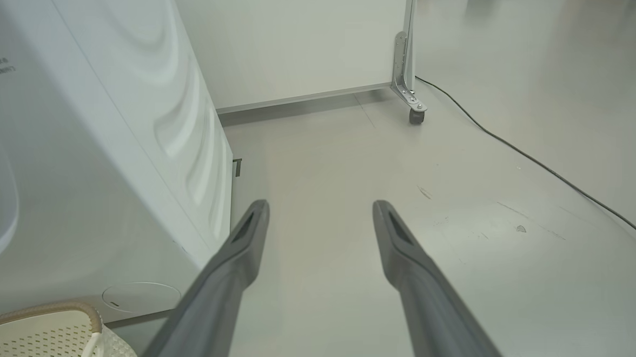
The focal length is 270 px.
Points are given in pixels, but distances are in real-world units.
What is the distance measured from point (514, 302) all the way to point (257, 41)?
0.830 m

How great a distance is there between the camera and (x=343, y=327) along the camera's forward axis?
0.400 m

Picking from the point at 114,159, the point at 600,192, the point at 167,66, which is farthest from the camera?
the point at 600,192

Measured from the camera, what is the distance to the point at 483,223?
1.762ft

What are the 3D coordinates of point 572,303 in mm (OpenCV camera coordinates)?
(406, 198, 397)

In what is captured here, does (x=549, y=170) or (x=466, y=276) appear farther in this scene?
(x=549, y=170)

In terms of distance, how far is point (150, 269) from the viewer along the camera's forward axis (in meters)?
0.331

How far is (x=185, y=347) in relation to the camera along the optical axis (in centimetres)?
5.2

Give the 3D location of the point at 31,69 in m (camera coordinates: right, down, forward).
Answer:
(-0.200, -0.077, 0.177)

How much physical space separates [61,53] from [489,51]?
150.2 cm

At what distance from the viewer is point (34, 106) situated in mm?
189

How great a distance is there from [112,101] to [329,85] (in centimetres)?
70.3

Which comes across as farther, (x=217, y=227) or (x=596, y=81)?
(x=596, y=81)

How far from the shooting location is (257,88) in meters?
0.838

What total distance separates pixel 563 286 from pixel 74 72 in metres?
0.692

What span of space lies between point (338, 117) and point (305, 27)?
279 millimetres

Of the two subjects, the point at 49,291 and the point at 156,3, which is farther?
the point at 156,3

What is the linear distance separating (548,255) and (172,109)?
2.255 ft

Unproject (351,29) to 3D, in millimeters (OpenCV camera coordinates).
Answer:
(93, -417, 786)

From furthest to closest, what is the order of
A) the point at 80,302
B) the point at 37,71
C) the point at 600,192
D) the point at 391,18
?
the point at 391,18, the point at 600,192, the point at 80,302, the point at 37,71

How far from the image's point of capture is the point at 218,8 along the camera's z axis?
2.270 feet

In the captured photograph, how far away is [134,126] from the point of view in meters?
0.279

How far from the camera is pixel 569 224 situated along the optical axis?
514 mm
